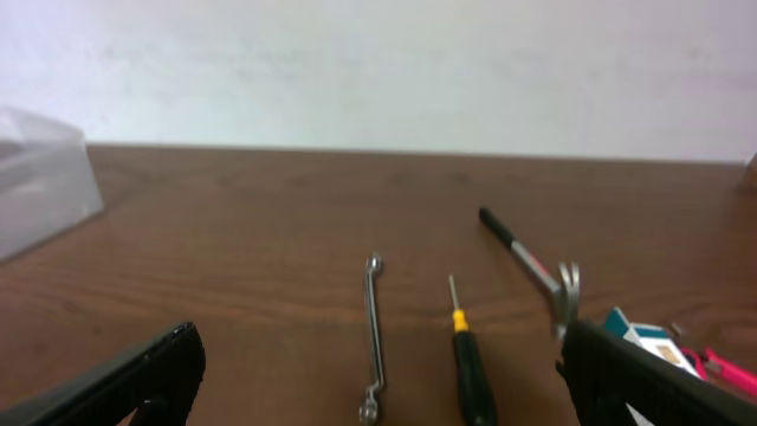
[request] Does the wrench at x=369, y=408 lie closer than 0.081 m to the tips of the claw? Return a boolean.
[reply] false
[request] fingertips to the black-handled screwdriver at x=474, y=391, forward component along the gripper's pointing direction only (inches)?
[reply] 4 in
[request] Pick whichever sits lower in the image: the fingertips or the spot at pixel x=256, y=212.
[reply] the fingertips
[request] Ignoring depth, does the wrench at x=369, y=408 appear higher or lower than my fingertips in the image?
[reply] lower
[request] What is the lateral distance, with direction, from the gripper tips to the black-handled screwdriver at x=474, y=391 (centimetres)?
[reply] right 7 cm
